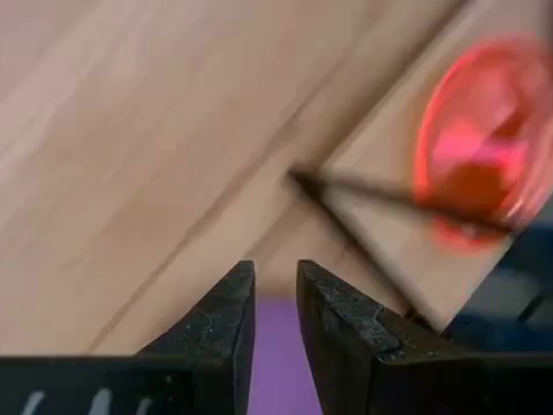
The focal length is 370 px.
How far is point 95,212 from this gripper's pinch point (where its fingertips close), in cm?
17.6

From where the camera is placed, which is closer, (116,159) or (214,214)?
(116,159)

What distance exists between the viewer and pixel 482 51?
11.30 inches

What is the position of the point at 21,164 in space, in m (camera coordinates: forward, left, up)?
(0.212, 0.154, 0.026)

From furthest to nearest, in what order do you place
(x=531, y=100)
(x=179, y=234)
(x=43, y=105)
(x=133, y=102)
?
1. (x=531, y=100)
2. (x=179, y=234)
3. (x=133, y=102)
4. (x=43, y=105)

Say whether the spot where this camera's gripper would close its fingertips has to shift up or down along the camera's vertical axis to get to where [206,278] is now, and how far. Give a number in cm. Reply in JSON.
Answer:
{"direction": "down", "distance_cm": 3.4}

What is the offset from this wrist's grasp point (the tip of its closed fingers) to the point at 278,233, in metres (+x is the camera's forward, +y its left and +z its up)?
(0.195, 0.000, -0.001)

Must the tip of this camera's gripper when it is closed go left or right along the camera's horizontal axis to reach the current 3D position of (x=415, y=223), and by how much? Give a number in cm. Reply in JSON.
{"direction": "right", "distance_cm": 10.9}

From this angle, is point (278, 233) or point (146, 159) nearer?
point (146, 159)

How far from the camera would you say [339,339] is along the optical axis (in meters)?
0.073

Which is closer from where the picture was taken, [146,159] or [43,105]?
[43,105]

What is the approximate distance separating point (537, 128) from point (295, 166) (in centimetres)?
21.3

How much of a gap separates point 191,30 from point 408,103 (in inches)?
6.34

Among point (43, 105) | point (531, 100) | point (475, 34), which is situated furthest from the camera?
point (531, 100)

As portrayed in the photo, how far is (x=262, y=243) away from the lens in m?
0.300

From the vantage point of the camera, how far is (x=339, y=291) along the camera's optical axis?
0.082 meters

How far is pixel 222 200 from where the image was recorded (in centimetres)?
27.7

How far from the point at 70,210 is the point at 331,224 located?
0.667 ft

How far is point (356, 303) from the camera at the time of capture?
75mm

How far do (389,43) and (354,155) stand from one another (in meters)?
0.118

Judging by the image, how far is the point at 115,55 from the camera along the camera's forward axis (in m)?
0.225

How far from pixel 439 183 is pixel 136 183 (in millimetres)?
230

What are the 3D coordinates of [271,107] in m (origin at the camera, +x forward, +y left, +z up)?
(0.280, 0.005, 0.074)

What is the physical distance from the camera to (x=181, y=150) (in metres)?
0.255

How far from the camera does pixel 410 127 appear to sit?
0.284m

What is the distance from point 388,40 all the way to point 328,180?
142 mm

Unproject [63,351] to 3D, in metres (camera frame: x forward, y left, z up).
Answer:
(0.245, 0.148, -0.100)
